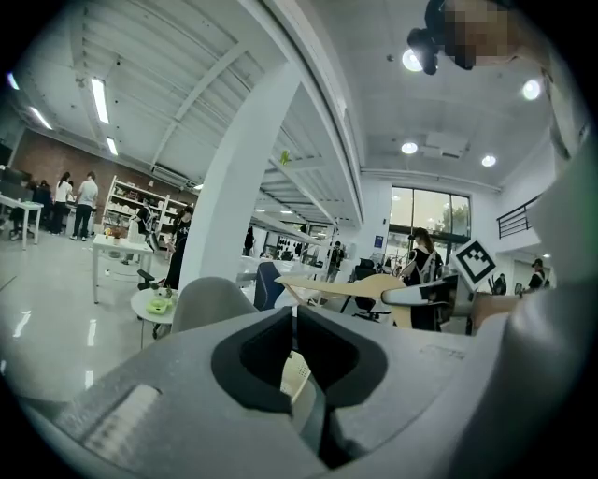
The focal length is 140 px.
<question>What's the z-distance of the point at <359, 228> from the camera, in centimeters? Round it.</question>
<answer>About 502 centimeters from the camera.</answer>
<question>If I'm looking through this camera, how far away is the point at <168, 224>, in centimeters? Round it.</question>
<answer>Depth: 398 centimeters.</answer>
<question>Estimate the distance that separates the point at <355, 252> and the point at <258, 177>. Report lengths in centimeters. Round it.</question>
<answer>502 centimeters or so.</answer>
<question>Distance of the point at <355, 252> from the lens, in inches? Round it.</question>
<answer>Estimated at 198 inches.</answer>
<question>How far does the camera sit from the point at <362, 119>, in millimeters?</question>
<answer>About 3307 millimeters from the camera.</answer>
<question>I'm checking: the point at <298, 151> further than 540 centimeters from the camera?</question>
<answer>no</answer>
